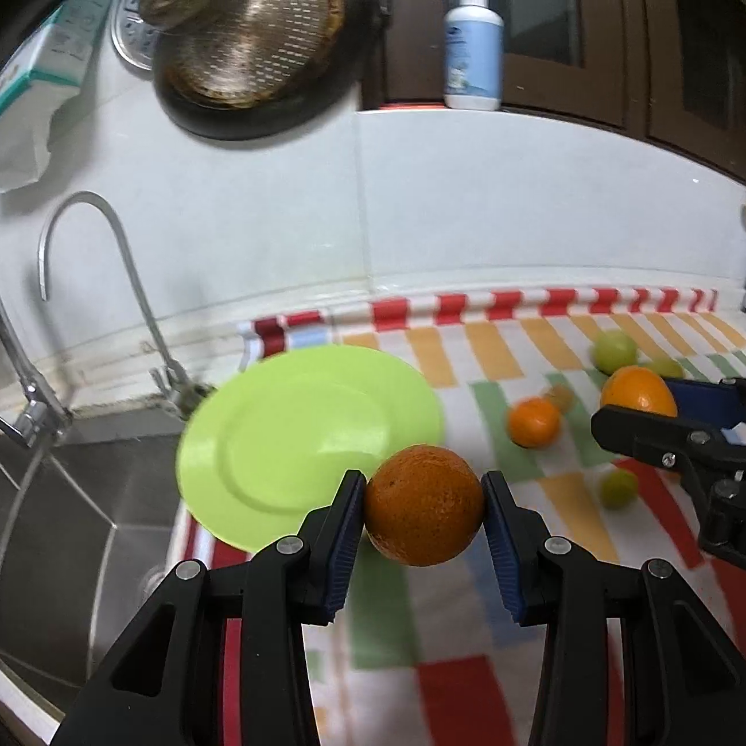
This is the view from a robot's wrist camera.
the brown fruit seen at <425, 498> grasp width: 3.8 cm.
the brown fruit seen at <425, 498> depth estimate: 10.0 cm.
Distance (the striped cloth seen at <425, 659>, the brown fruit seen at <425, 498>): 12.6 cm.
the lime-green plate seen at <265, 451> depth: 26.3 cm.
